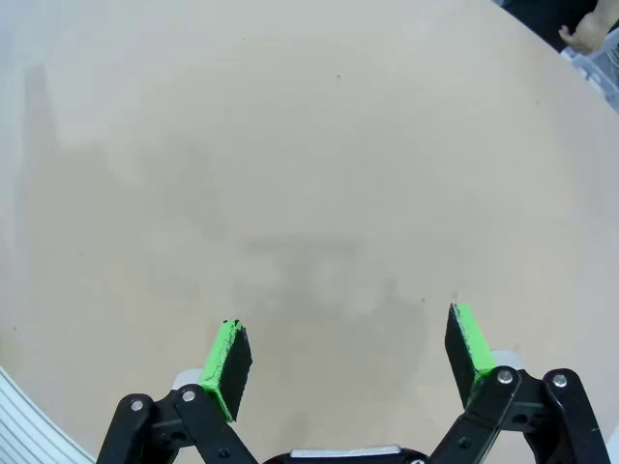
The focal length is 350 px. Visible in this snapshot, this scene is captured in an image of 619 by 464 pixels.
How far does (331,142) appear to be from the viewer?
267mm

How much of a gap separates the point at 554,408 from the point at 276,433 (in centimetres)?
22.7

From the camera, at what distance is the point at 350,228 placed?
26.3 cm

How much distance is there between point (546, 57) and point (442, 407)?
0.39 metres

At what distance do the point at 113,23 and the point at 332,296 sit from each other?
1.090 feet

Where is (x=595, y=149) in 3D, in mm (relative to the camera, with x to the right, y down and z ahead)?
(326, -102, 295)

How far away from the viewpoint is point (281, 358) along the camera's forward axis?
251 mm

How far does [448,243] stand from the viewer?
0.27 m

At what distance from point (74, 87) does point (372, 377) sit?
36.7 cm

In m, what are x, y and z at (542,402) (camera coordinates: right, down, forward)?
(0.066, 0.046, 0.076)

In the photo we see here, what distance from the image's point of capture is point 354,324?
0.846 ft

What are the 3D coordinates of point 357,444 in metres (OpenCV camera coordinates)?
(0.039, 0.168, 0.250)

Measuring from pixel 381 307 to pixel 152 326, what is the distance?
17.7 cm

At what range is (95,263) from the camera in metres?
0.24

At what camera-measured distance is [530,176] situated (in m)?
0.28

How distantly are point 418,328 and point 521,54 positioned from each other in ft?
1.02

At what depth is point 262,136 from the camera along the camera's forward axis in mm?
263

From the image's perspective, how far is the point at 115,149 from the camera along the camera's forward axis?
0.25 metres
